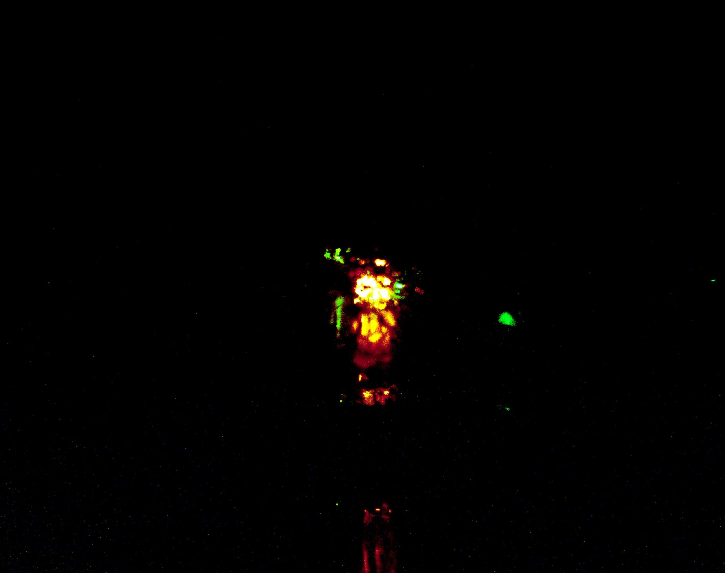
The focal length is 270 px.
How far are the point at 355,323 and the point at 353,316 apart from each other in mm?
2067

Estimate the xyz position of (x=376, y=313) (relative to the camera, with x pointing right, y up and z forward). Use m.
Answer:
(0.57, -1.83, 17.71)

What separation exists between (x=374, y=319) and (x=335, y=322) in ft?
22.9

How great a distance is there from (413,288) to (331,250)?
15.3 metres

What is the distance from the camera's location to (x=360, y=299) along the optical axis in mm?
17573

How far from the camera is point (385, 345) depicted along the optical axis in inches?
272

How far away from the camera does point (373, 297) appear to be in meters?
17.6

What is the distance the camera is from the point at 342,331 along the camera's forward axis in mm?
8944

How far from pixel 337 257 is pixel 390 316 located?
122 ft

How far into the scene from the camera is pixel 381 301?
17.6 meters

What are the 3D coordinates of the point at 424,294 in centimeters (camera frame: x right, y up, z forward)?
(597, -99, 2840)

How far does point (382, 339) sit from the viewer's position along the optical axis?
7620mm

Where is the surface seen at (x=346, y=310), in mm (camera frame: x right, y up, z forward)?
(-1238, -1530, 16265)

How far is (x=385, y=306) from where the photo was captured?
699 inches

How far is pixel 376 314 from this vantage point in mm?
17679

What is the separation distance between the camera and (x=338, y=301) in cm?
4937
